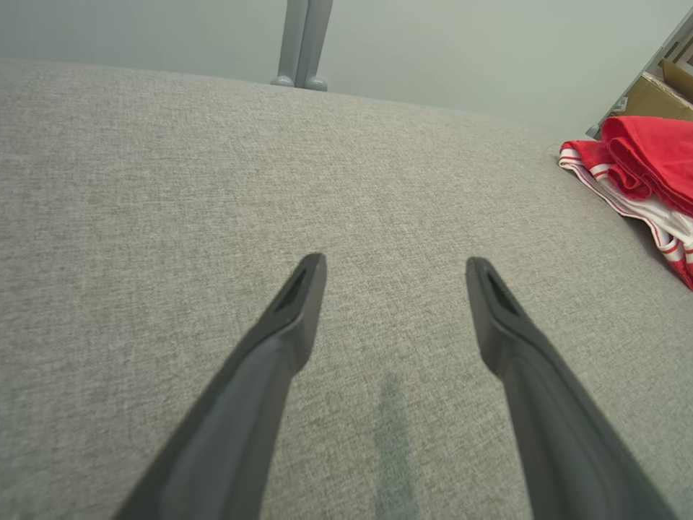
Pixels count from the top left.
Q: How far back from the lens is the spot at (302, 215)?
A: 18 centimetres or so.
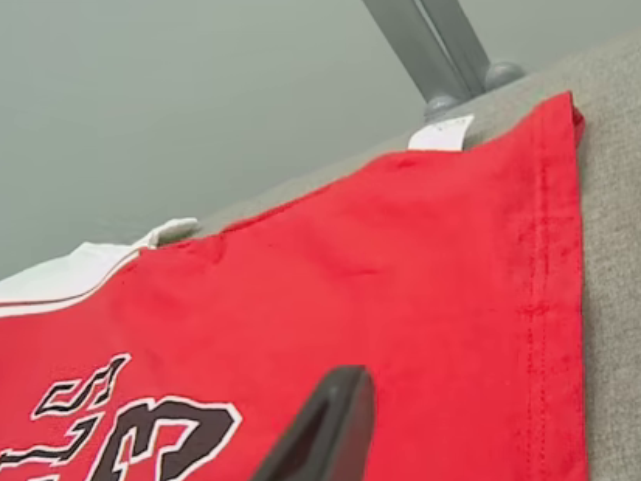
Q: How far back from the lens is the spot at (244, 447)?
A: 27 centimetres or so.
